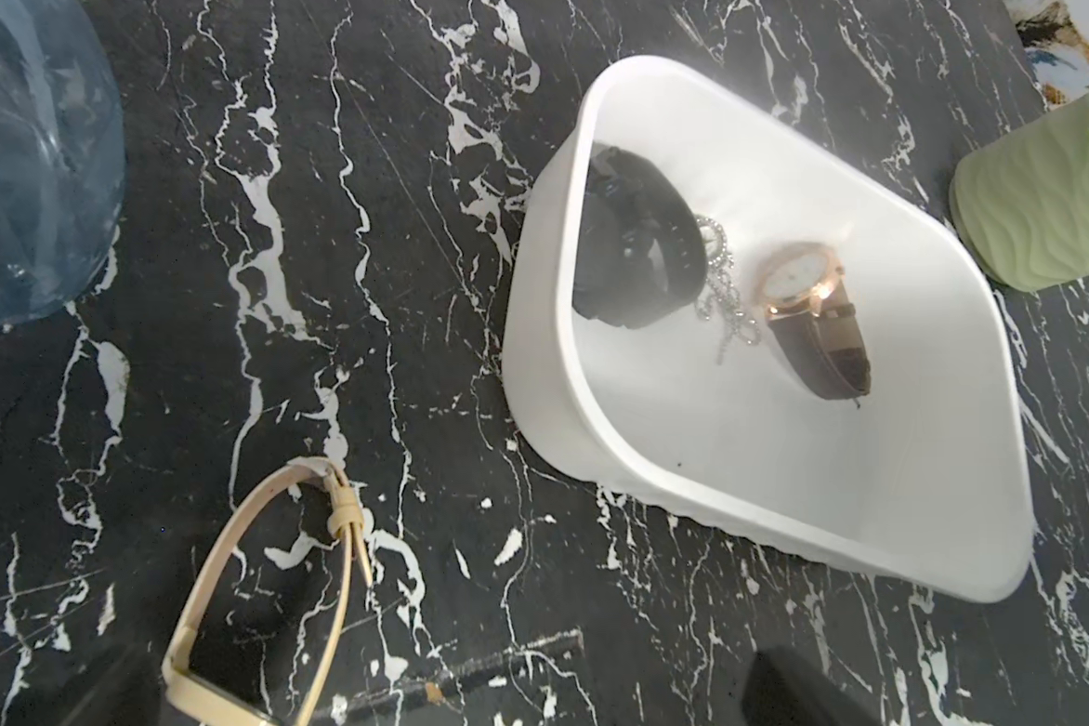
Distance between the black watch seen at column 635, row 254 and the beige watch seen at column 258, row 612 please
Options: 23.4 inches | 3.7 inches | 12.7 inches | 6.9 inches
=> 6.9 inches
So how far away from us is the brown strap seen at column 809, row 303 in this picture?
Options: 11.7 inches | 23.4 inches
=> 11.7 inches
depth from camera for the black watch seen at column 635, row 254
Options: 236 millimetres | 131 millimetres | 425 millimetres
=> 236 millimetres
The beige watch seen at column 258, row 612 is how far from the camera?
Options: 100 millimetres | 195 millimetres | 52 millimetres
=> 195 millimetres
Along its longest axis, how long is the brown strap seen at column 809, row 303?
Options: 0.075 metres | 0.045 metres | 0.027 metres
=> 0.075 metres
